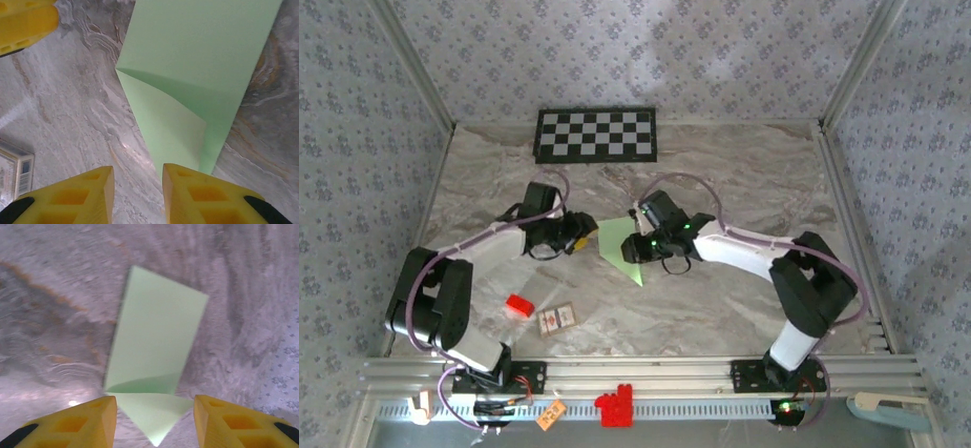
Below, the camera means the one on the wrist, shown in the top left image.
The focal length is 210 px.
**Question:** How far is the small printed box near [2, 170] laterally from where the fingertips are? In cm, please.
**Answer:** left by 14.8

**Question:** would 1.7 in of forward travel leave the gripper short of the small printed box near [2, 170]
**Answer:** yes

